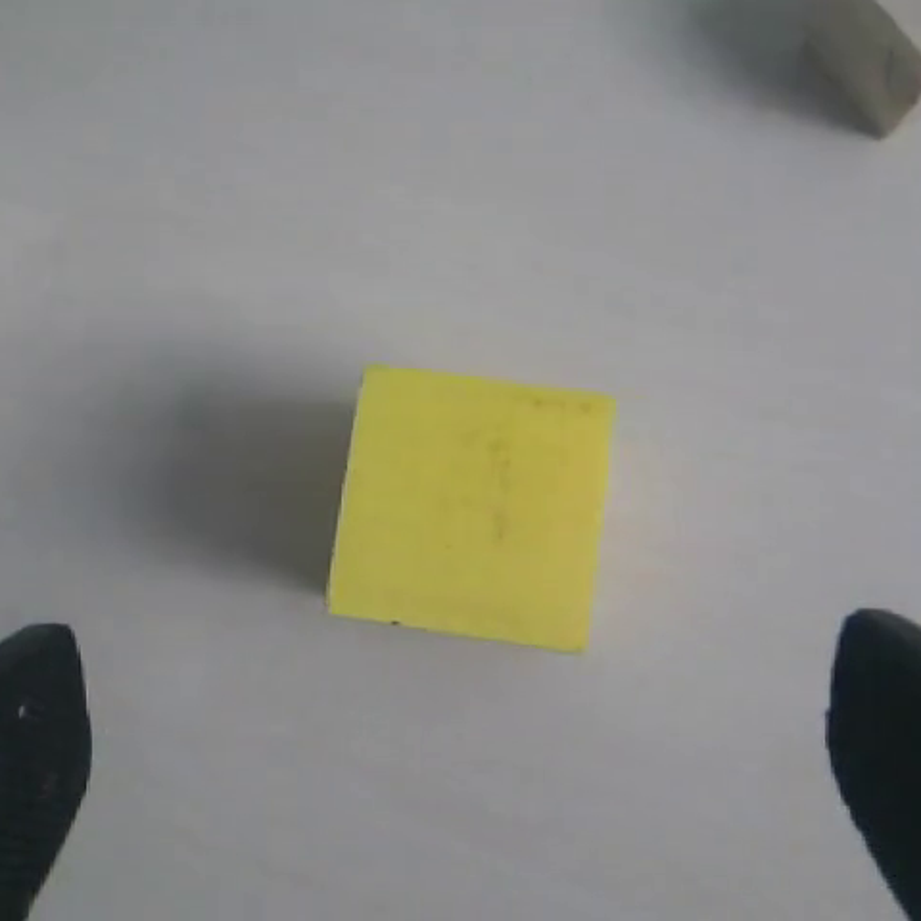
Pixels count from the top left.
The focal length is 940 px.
The hand is nearer to either the yellow cube at (478, 478) or the tiny pale wood cube at (900, 56), and that one is the yellow cube.
